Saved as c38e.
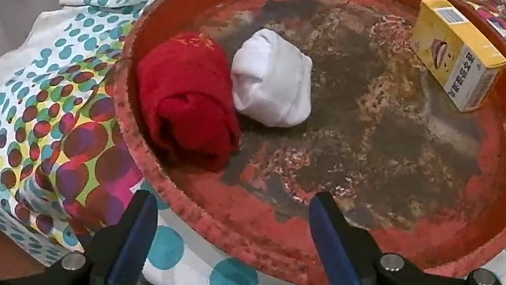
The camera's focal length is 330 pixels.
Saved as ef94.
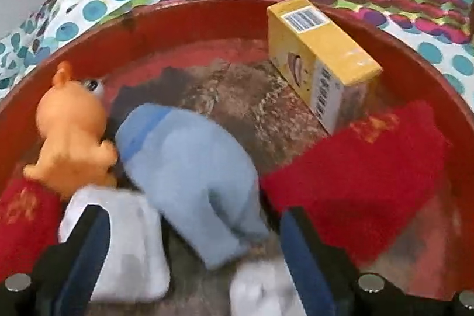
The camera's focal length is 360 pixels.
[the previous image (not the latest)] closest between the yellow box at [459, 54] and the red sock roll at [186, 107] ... red sock roll
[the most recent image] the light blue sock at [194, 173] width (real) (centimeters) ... 5.2
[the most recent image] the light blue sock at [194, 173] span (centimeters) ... 10.0
